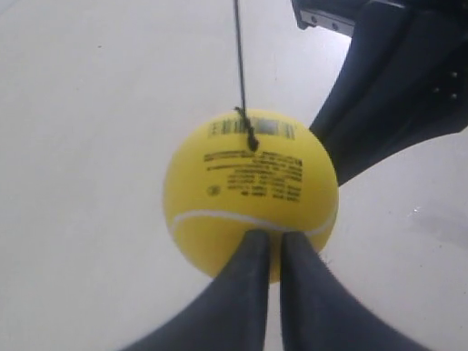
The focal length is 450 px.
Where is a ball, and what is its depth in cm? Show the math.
Location: (251, 190)
Edges: (163, 209), (333, 167)
Apparent size = √((333 - 163)² + (209 - 167)²) = 175 px
True size ≈ 5.3 cm
Distance = focal length · true size / apparent size = 450 · 5.3 / 175 = 13.6 cm
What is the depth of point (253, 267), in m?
0.093
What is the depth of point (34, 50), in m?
0.540
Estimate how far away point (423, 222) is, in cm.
34.3
